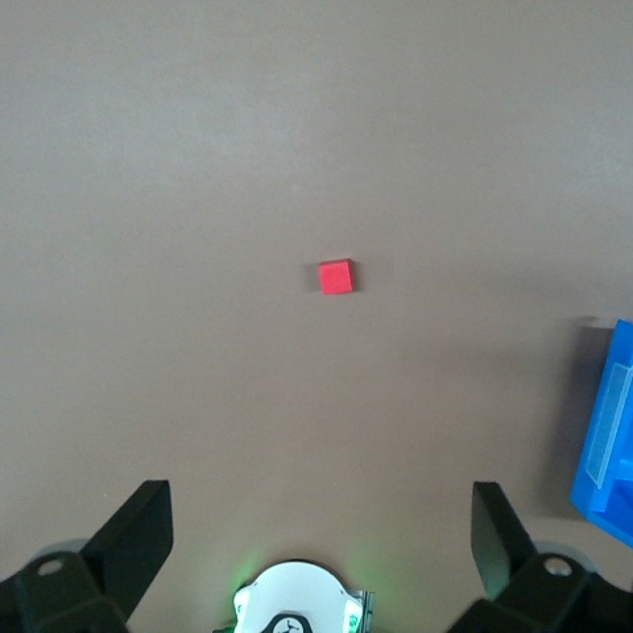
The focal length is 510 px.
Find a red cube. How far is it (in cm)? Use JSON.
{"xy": [334, 273], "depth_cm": 60.3}
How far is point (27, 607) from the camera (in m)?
0.093
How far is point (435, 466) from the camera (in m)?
0.681
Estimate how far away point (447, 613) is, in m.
0.734
